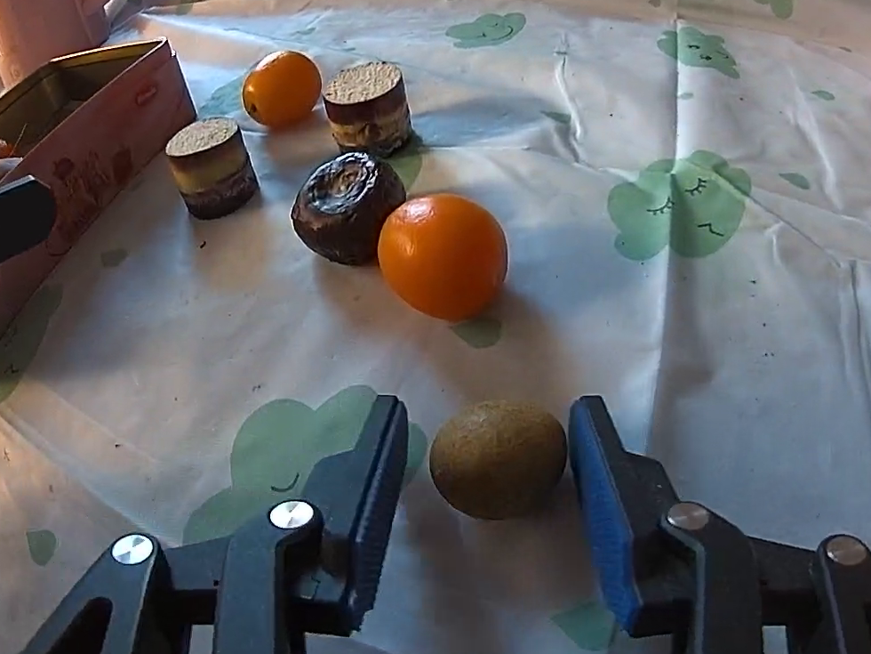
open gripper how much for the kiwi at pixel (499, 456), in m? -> about 0.028 metres
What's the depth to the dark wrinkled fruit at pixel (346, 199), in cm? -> about 16.4 centimetres
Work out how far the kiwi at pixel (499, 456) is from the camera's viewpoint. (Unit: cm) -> about 10.2 centimetres
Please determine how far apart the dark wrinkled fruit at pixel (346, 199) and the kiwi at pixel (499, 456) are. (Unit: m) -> about 0.097 metres
